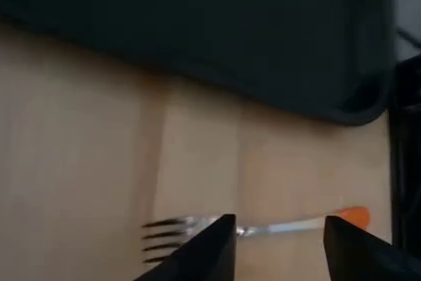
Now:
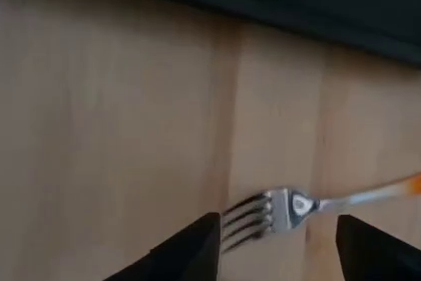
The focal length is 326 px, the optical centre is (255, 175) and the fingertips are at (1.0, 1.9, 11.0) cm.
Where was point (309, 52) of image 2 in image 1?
[226, 107]
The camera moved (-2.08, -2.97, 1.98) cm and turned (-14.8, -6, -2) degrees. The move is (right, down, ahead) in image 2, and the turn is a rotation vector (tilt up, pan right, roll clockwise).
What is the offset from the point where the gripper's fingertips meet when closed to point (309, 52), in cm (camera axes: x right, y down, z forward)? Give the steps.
Match in image 1: (226, 107)
Lens distortion: small
With the camera's turn undone = (226, 107) rotated by (14.8, 6, 2) degrees = (263, 12)
Disparity in x = 263 − 309 = -46 px
Pixels from centre = 263 − 255 = 8 px
Depth = (focal length × move right − pixels from centre × move ahead) ÷ disparity = (326 × (-2.08) − 8 × 1.98) ÷ (-46) = (-678.08 − 15.84) ÷ (-46) = -693.92 ÷ (-46) = 15.1 cm
Right of the camera = (x − centre x) × depth ÷ focal length = (309 − 255) × 15.1 ÷ 326 = 2.5 cm
Down from the camera = (y − centre y) × depth ÷ focal length = (52 − 175) × 15.1 ÷ 326 = -5.7 cm
From the fingertips = (right, down, depth) − fingertips = (2.5, -5.7, 15.1) − (1.0, 1.9, 11.0) = (1.5, -7.6, 4.1) cm
Between the fingers? no
